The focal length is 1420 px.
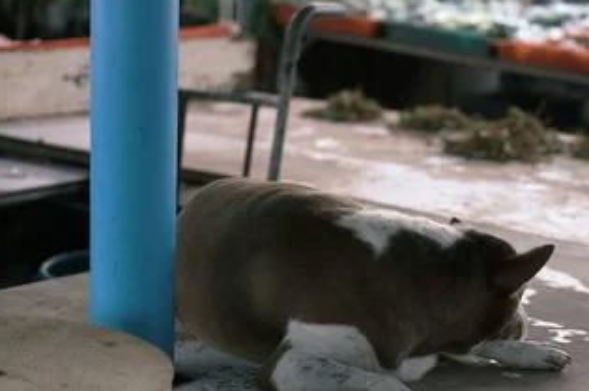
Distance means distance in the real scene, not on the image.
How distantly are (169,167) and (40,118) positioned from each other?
4.59 m

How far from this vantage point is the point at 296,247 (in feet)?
10.5

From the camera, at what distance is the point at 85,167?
21.5ft

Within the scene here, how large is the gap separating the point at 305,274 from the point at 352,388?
287 millimetres

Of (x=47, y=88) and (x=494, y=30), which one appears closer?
(x=47, y=88)

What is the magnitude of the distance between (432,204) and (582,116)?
434 cm

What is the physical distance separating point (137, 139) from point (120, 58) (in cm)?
17

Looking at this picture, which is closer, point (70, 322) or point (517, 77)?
point (70, 322)

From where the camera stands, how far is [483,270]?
3311 millimetres

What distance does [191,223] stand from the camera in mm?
3445

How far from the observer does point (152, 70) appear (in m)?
3.02

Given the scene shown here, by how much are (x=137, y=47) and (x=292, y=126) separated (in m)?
4.95

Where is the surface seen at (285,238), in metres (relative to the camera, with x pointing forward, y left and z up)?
(3.21, 0.02, -0.10)

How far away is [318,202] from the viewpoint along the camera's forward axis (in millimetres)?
3331

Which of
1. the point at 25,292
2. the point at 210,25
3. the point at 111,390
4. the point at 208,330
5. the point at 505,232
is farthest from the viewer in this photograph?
the point at 210,25

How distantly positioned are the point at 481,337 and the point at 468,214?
8.02 ft

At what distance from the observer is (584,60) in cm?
916

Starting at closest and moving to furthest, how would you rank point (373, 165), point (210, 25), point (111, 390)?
point (111, 390) → point (373, 165) → point (210, 25)

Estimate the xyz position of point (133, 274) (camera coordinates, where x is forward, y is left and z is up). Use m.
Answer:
(3.10, 0.35, -0.17)

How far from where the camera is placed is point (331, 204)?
132 inches

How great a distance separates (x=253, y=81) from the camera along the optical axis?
29.4 feet

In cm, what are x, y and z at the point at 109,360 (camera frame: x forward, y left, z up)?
(274, 36, -32)

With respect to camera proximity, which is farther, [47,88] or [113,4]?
[47,88]
